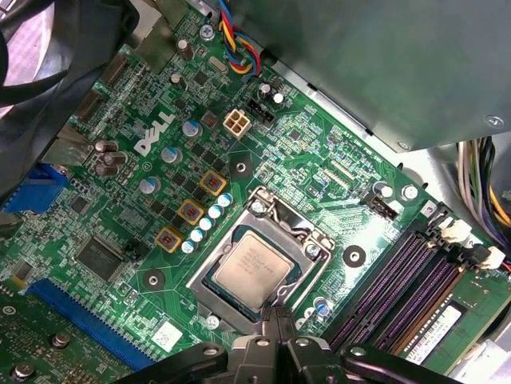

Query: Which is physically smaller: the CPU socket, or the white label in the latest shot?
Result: white label
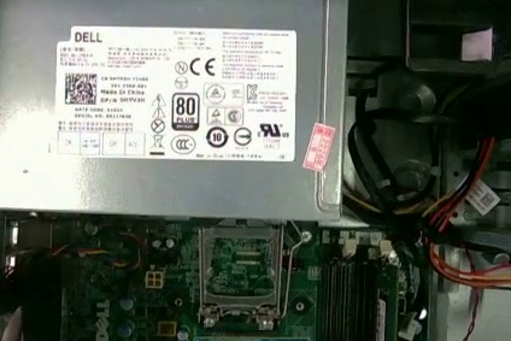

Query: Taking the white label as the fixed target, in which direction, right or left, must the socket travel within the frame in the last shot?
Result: left
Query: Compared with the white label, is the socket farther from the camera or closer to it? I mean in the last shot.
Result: farther
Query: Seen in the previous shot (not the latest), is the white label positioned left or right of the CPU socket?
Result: left
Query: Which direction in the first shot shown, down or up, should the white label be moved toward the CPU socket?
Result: up
